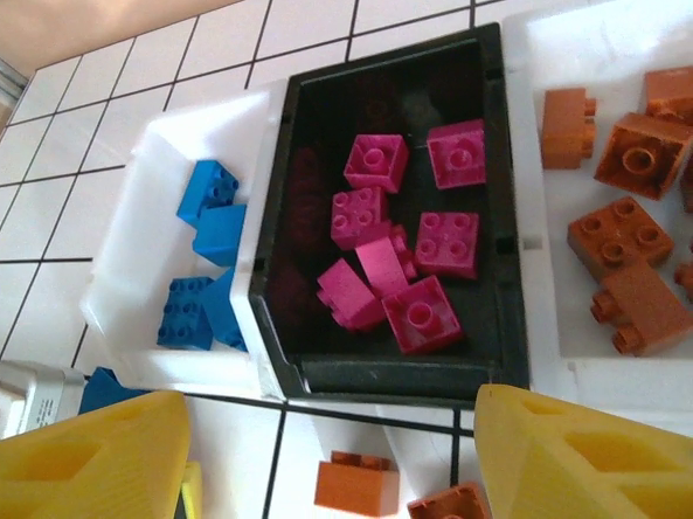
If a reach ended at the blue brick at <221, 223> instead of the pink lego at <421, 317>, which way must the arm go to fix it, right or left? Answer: right
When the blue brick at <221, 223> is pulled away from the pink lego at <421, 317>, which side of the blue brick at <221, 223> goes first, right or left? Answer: left
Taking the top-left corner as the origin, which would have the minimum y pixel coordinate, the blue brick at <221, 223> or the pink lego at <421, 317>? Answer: the blue brick
